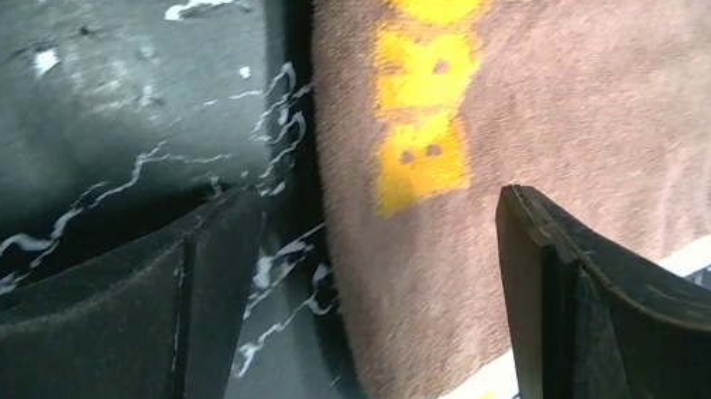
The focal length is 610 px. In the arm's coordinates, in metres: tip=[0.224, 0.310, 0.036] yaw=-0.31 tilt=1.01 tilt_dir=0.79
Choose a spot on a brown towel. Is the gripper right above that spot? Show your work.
Brown towel: pixel (590, 81)
Going straight down, the gripper lands at: (365, 194)
Error right in the image: about 0.093 m
Error up in the image: about 0.032 m
Image right, in the arm's axes = (cos(yaw), sin(yaw)) = (cos(-0.31), sin(-0.31)) = (0.952, -0.305)
Image up, in the arm's axes = (-sin(yaw), cos(yaw)) = (0.305, 0.952)
Move = error right * image right + error up * image up = 0.093 * (0.952, -0.305) + 0.032 * (0.305, 0.952) = (0.098, 0.002) m
New position = tip + move = (0.224, 0.310) + (0.098, 0.002) = (0.322, 0.312) m
Distance to move = sqrt(0.098^2 + 0.002^2) = 0.098 m
Lined up (within 0.02 m)? 0.098 >= 0.02, so no
